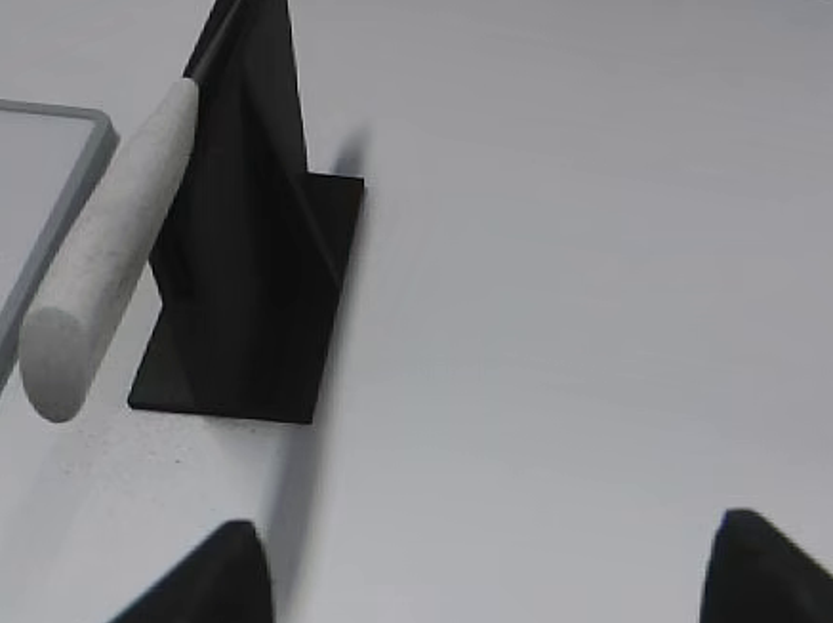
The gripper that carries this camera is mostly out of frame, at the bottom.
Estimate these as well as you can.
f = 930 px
The forward offset of the pale handle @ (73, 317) from the gripper's fingertips along the gripper's axis is 0.13m.
In the left-right direction, the pale handle is displaced from the claw by 0.10m left.
